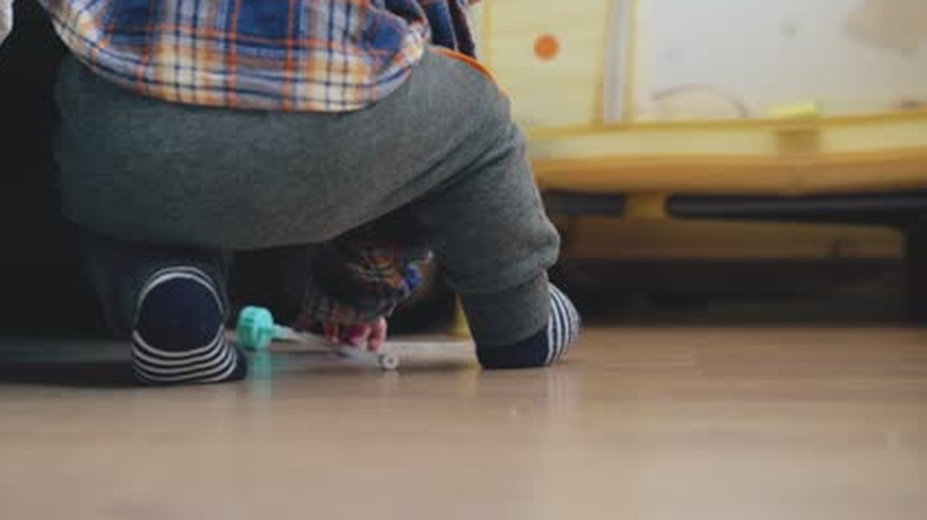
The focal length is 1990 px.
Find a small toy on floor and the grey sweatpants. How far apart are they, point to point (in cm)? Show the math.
Small toy on floor: pixel (270, 333), depth ≈ 132.6 cm
Grey sweatpants: pixel (311, 188), depth ≈ 105.7 cm
Difference in the image plane ≈ 10.0 cm
Depth difference = 132.6 − 105.7 = 26.9 cm
Straight-line distance = √(difference in the image plane² + depth difference²) = √(10.0² + 26.9²) = 28.7 cm
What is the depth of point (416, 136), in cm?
106.7
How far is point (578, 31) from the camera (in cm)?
166.2
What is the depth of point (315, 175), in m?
1.052
